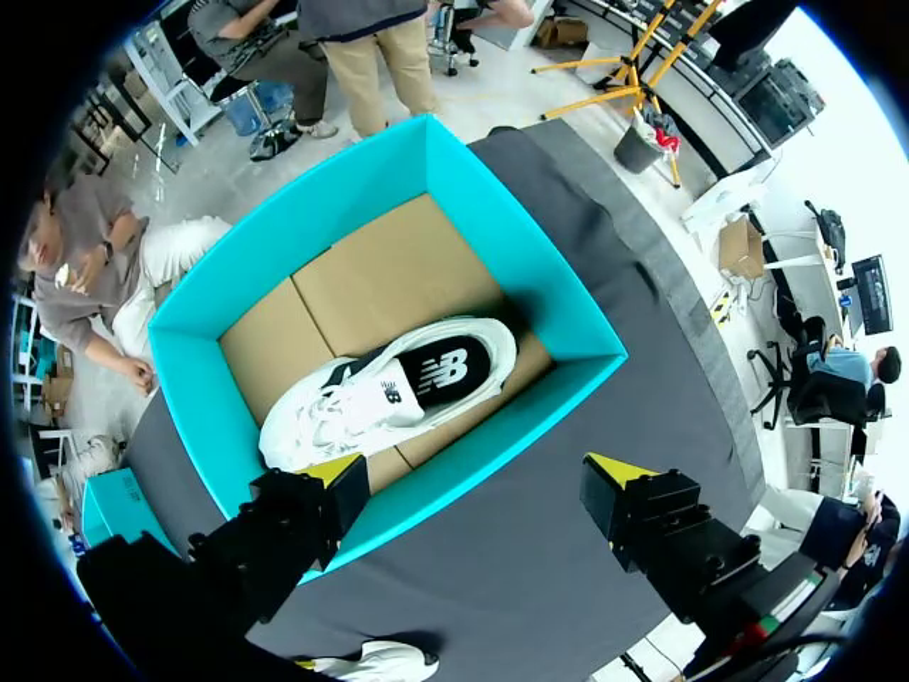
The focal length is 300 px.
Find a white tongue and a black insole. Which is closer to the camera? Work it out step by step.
White tongue: at (384, 397), depth ~ 23.1 cm
Black insole: at (446, 368), depth ~ 29.1 cm
Comparison: 23.1 < 29.1
Answer: white tongue
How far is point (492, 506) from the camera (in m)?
0.331
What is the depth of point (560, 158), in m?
0.402
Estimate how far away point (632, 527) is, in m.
0.067
